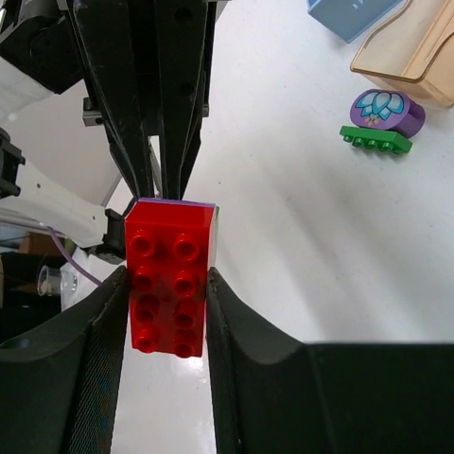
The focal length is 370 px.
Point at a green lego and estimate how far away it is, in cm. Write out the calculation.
Pixel: (361, 137)
Edge pixels: (339, 132), (411, 146)
Size in the image = sqrt((411 - 339)^2 + (146 - 132)^2) = 73 px
True size ≈ 6.9 cm
Distance = focal length * true size / size in the image = 370 * 6.9 / 73 = 35.0 cm
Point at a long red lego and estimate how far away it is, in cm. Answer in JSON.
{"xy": [170, 245], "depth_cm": 13.6}
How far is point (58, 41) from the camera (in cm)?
25.0
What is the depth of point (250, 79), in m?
0.602
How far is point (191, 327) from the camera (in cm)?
14.7
